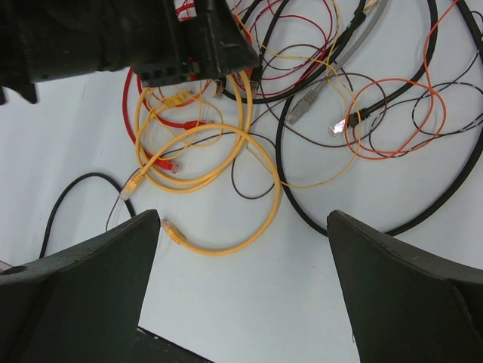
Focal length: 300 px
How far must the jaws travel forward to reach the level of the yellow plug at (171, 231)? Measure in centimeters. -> It's 10.8cm.
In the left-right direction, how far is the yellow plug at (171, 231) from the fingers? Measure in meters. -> 0.092m left, roughly.
